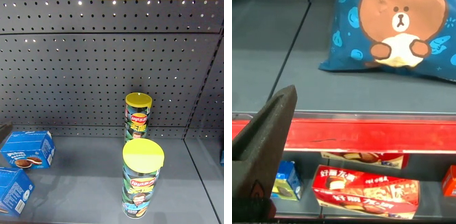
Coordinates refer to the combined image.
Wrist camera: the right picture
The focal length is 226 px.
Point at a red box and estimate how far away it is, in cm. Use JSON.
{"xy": [365, 186], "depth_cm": 53.1}
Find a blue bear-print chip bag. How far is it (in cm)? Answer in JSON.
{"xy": [403, 25], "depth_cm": 23.6}
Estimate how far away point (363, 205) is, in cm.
55.2
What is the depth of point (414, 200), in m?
0.51
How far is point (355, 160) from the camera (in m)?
0.68
